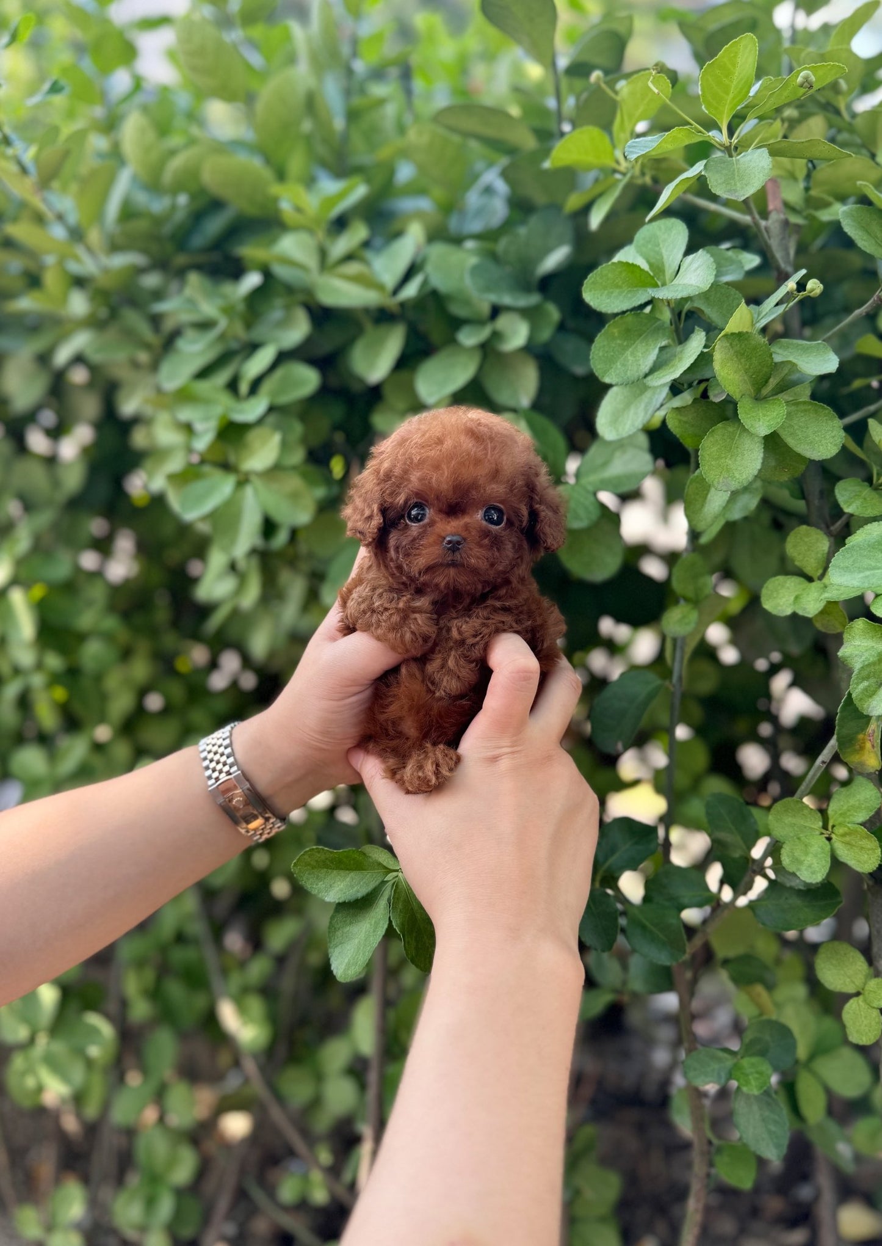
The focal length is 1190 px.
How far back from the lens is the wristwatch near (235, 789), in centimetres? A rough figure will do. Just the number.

56

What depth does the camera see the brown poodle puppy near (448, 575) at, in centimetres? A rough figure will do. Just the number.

46

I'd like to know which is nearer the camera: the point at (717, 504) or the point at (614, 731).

point at (717, 504)

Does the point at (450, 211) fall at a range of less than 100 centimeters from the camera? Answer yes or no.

Yes

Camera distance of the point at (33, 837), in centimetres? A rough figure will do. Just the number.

56

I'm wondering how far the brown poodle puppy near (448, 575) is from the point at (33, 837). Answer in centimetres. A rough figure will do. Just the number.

25

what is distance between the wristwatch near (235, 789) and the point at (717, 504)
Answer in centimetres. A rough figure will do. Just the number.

26

